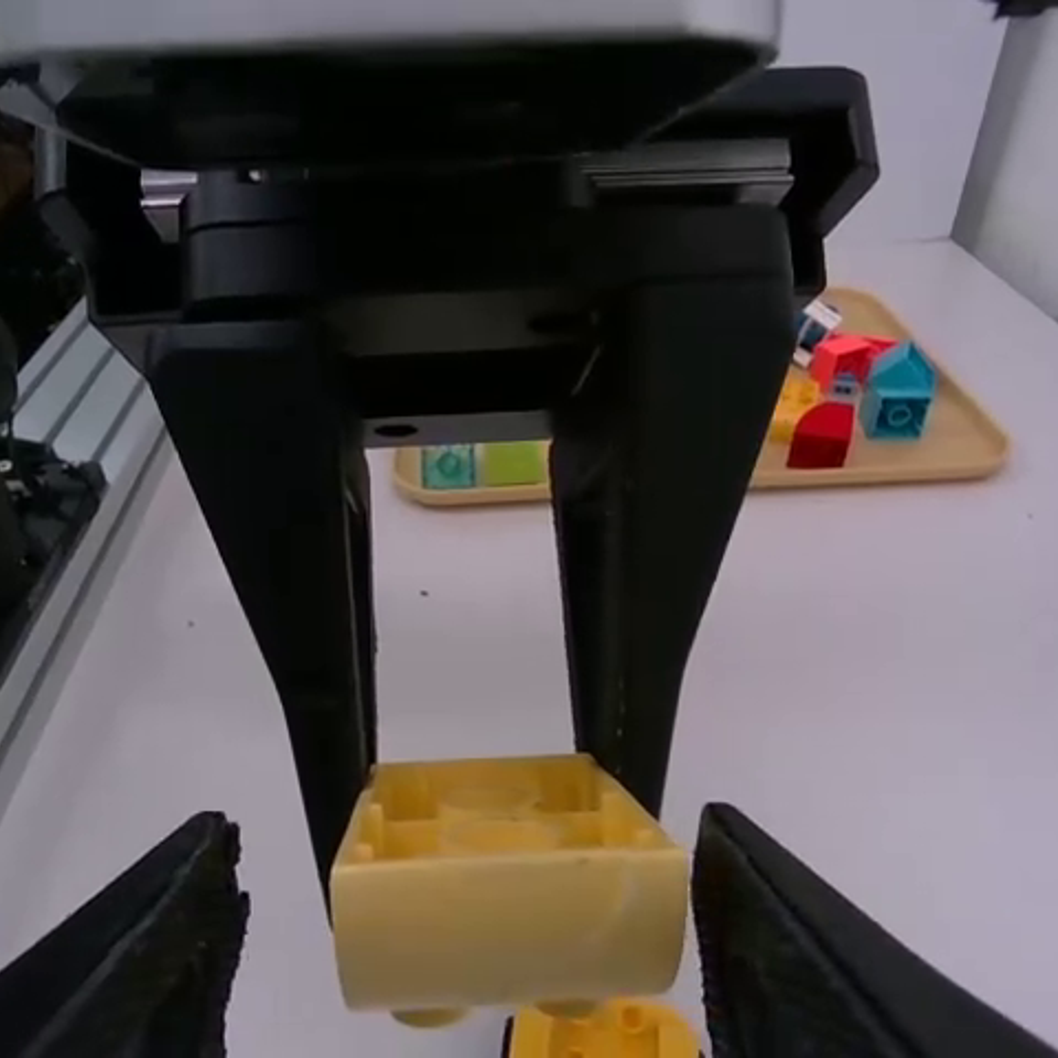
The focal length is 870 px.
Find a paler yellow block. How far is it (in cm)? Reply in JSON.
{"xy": [494, 882], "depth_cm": 7.5}
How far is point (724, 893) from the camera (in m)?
0.08
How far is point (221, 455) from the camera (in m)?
0.10
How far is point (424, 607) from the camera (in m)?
0.46
